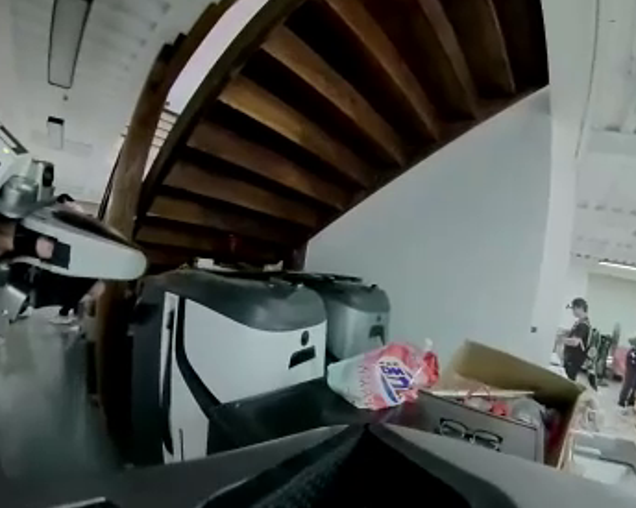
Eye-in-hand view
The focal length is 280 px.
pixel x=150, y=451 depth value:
0.91 meters
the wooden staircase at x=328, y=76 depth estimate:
1.20 meters
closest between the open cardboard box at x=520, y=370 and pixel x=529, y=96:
the open cardboard box at x=520, y=370
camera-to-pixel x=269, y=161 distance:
1.60 meters
